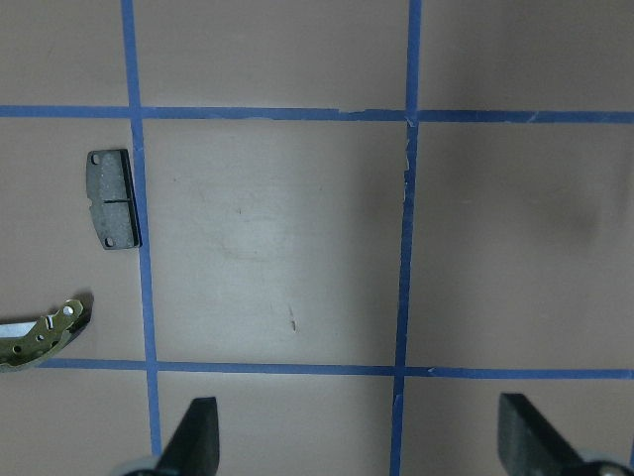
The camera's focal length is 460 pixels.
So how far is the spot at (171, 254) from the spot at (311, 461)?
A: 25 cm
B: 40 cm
A
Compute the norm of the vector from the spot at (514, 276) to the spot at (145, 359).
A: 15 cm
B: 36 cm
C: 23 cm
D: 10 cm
B
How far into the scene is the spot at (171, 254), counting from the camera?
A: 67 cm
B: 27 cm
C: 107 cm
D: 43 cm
D
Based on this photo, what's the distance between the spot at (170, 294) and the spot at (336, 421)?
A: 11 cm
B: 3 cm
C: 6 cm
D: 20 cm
D
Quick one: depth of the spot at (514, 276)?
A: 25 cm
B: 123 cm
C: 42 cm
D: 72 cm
C
